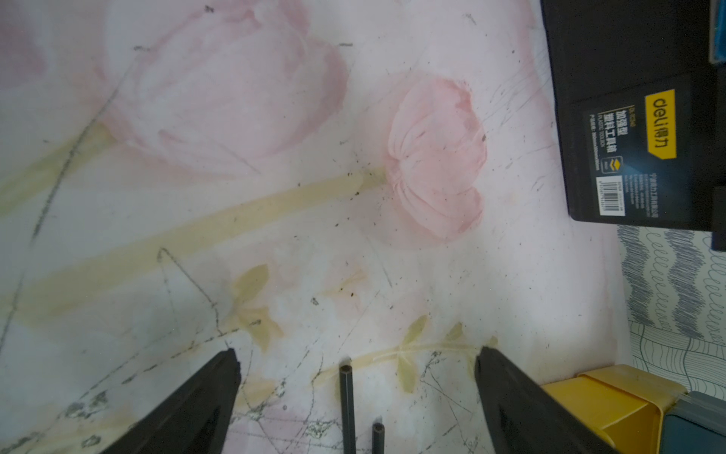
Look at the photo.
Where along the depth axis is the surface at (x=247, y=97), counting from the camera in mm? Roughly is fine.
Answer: approximately 113 millimeters
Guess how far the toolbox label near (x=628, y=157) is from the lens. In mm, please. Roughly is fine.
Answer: approximately 240 millimeters
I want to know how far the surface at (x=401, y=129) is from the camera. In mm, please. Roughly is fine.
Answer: approximately 162 millimeters
